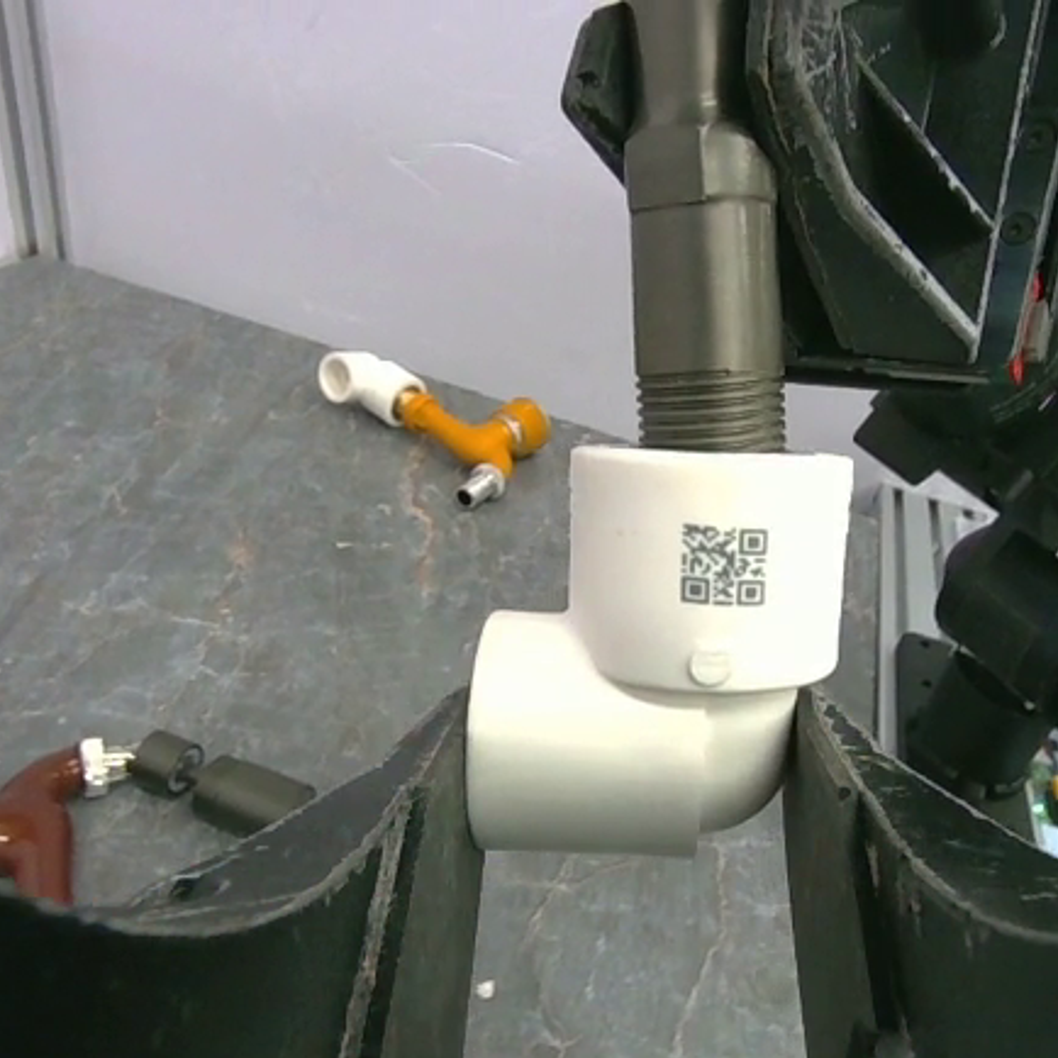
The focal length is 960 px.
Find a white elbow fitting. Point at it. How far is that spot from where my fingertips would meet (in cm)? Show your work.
Where the fingertips would meet: pixel (641, 707), depth ≈ 14.9 cm
White elbow fitting: pixel (630, 713), depth ≈ 12.1 cm
Ahead = object depth − fingertip depth = 12.1 − 14.9 = -2.8 cm
Right of the fingertips ≈ -0.1 cm
Down from the fingertips ≈ -0.3 cm
Straight-line distance = √(ahead² + right² + down²) = √((-2.8)² + (-0.1)² + (-0.3)²) = 2.8 cm
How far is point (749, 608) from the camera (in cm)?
11.6
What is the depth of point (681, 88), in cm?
11.0
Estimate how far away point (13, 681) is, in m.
0.424
